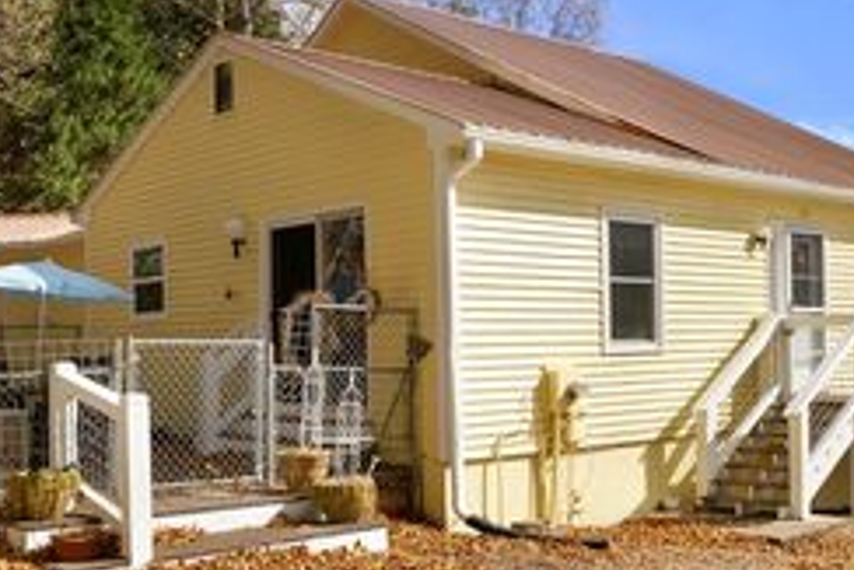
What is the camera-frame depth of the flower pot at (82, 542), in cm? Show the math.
Edge pixels: (50, 549), (115, 541)
Real size across the line of sight ≈ 43.4 cm
Size in the image = √((115 - 50)² + (549 - 541)²) = 65 px
Focal length ≈ 1240 px
Distance from the camera = focal length × real size / size in the image = 1240 × 43.4 / 65 = 827.9 cm
